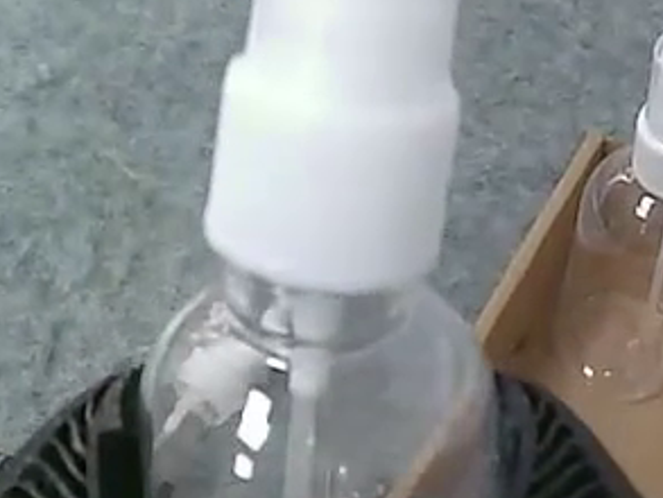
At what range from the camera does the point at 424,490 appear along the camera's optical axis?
0.403 feet

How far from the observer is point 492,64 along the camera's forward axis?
0.501m

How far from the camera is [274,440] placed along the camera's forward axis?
11.9cm

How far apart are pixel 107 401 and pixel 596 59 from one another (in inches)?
16.64

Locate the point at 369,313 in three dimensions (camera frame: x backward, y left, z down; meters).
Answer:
(-0.117, -0.004, 0.007)

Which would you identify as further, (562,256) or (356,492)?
(562,256)

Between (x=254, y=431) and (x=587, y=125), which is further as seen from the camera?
(x=587, y=125)

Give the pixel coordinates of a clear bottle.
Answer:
(295, 406)

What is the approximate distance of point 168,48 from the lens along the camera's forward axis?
495mm

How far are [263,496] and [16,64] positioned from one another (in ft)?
1.316

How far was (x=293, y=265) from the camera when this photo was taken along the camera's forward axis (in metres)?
0.113

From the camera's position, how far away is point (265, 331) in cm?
11.8

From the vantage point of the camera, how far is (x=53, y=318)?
1.304 feet

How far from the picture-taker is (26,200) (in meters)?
0.433

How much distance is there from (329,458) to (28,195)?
13.48 inches

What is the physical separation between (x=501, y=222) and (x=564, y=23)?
0.126m

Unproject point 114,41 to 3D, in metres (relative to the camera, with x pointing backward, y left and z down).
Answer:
(-0.496, 0.106, -0.101)
